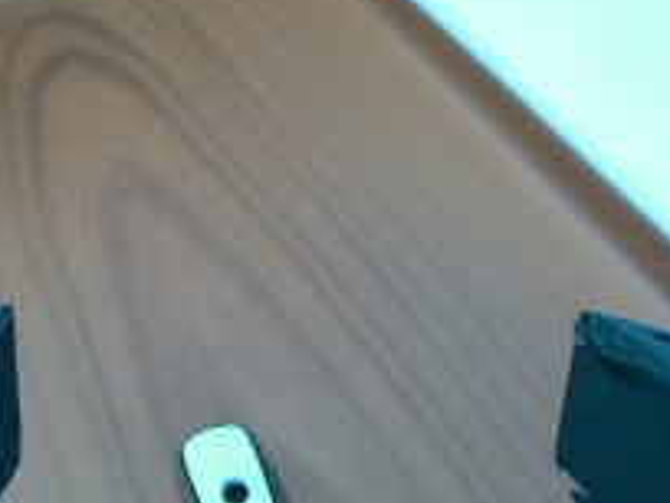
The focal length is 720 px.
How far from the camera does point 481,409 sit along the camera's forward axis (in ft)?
0.585

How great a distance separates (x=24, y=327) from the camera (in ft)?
0.604

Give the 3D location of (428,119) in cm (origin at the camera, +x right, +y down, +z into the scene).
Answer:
(2.8, -4.1, 23.7)

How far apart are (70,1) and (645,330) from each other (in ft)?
0.819

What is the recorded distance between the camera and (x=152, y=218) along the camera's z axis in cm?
20.9

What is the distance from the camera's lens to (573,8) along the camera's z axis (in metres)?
0.280

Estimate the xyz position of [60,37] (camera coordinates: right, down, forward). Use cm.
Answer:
(-10.2, -8.0, 25.7)

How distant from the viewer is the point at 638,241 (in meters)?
0.206

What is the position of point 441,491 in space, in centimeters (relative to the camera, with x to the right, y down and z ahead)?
(2.4, 5.5, 16.5)

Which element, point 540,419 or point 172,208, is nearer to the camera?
point 540,419

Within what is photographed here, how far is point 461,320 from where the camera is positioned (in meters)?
0.193

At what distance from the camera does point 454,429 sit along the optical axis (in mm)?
175

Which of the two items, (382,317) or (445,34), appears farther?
(445,34)

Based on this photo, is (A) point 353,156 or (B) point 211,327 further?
(A) point 353,156

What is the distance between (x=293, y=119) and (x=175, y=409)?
0.106m

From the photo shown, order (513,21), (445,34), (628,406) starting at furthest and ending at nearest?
(513,21)
(445,34)
(628,406)

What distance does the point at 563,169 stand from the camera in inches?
8.69

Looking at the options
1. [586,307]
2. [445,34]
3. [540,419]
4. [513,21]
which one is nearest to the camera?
[540,419]

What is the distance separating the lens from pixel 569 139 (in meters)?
0.239

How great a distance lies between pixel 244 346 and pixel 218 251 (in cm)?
3.2

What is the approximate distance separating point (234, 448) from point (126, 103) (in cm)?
13.1
